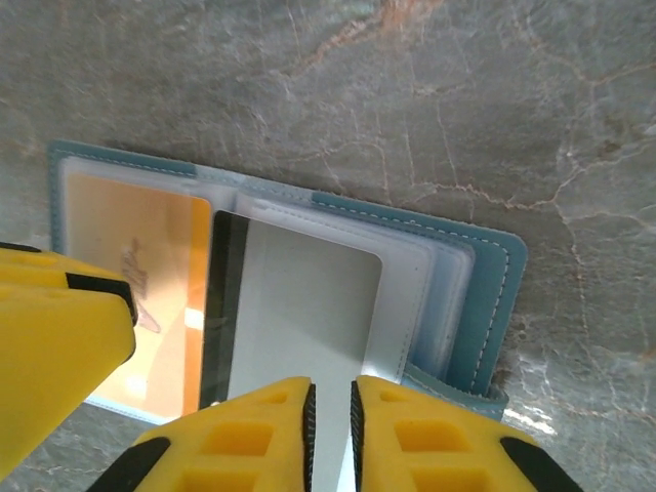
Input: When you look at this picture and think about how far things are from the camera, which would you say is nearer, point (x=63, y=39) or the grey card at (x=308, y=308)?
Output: the grey card at (x=308, y=308)
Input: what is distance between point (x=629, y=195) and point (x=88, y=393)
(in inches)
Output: 5 inches
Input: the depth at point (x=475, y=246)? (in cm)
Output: 10 centimeters
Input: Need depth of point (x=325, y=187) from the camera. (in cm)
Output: 12 centimeters
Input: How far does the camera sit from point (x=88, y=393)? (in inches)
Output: 3 inches
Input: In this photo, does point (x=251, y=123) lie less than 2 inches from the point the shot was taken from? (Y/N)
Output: N
